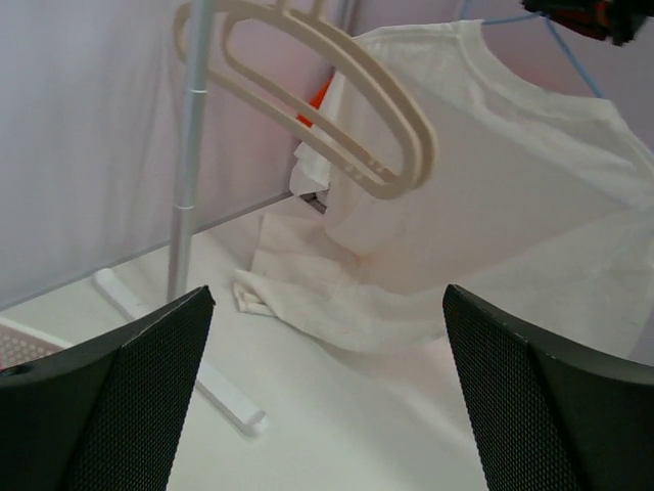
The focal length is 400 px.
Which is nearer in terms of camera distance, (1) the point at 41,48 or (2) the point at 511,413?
(2) the point at 511,413

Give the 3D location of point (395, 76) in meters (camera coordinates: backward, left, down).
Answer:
(-0.501, -0.083, -0.217)

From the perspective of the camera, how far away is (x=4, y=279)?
573 millimetres

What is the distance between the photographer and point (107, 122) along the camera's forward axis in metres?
0.565

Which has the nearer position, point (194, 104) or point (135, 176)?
point (194, 104)

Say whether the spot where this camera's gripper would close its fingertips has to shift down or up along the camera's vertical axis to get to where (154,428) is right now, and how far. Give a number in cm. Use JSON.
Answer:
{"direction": "down", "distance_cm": 2.9}

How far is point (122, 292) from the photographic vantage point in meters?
0.630

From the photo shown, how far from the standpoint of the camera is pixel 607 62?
1.884ft

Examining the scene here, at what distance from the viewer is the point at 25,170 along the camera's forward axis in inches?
20.33

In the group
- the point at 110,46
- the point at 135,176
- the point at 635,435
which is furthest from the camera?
the point at 135,176

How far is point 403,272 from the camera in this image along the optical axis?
0.580 meters

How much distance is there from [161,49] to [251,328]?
437 mm

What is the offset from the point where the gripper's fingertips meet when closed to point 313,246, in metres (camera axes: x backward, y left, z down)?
(-0.648, 0.033, -0.023)

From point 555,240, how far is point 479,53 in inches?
8.51

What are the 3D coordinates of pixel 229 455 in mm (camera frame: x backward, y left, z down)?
(-491, 125, 256)

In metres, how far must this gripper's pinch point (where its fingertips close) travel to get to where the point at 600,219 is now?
0.317

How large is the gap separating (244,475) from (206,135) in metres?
0.543

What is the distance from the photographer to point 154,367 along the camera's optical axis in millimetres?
102

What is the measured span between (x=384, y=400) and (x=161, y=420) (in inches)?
21.23

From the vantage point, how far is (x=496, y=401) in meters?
0.105

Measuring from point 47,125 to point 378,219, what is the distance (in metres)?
0.465

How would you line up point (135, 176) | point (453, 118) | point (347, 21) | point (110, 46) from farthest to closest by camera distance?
point (347, 21), point (135, 176), point (110, 46), point (453, 118)

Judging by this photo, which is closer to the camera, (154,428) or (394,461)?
(154,428)

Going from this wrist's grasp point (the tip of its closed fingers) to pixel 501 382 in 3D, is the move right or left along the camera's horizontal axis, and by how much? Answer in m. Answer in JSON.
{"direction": "right", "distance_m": 0.046}

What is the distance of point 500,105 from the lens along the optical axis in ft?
1.353

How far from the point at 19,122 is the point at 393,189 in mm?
462

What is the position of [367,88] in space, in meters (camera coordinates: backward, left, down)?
(-0.354, -0.033, -0.143)
